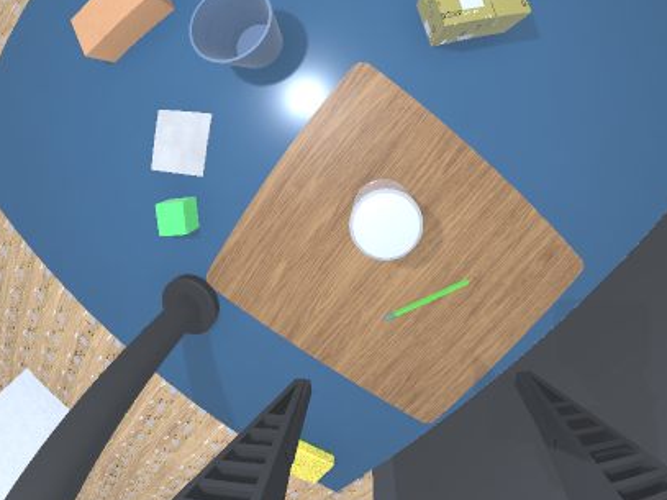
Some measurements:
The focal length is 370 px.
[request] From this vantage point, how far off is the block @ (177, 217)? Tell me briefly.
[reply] That's 17.9 inches.
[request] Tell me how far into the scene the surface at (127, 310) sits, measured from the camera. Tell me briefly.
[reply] 21.8 inches from the camera.
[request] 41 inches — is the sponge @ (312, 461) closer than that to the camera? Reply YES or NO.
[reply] YES
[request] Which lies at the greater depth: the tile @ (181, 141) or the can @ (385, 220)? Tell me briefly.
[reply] Looks like the tile.
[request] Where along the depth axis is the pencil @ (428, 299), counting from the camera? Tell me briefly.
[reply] The camera is 19.4 inches from the pencil @ (428, 299).
